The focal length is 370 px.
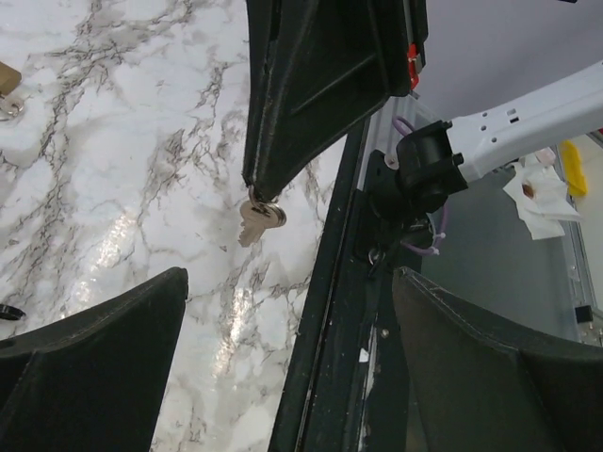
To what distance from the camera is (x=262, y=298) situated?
398 mm

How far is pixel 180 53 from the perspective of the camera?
478mm

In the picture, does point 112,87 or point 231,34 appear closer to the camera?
point 112,87

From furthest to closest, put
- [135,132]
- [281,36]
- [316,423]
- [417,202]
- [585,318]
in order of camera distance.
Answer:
[585,318], [417,202], [135,132], [316,423], [281,36]

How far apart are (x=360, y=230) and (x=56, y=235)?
0.34 meters

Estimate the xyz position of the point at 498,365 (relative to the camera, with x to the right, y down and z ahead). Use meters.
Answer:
(0.037, 0.026, 0.069)

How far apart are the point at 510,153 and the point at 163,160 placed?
372mm

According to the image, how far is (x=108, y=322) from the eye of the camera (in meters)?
0.09

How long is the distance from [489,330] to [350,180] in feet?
1.53

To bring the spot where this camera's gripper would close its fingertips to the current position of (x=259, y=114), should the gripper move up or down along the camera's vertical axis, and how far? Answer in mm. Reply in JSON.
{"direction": "up", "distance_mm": 67}

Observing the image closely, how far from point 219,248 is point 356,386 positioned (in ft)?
0.71

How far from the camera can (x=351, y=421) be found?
0.39m

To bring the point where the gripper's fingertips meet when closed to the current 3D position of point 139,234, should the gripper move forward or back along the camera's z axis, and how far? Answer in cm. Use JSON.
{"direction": "forward", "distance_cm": 21.2}

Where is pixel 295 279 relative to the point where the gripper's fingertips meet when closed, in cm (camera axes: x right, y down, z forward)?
(-0.4, 3.8, 27.8)

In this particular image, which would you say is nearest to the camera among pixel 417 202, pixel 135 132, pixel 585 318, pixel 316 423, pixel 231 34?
pixel 316 423

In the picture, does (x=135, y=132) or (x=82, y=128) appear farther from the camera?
(x=135, y=132)

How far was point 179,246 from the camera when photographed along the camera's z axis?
0.38m

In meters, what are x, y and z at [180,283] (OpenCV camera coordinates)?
(-0.048, 0.021, 0.144)

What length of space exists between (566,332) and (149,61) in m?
0.79

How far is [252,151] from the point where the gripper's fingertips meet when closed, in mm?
55

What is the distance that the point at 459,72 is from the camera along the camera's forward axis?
66.0 cm

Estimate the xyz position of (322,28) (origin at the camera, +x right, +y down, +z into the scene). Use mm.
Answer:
(8, -84, 152)

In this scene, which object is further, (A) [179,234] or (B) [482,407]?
(A) [179,234]

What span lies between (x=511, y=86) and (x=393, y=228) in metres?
0.39

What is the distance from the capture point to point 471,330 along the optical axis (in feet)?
0.28

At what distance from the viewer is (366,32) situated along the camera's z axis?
0.16m

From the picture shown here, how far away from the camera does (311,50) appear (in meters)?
0.15
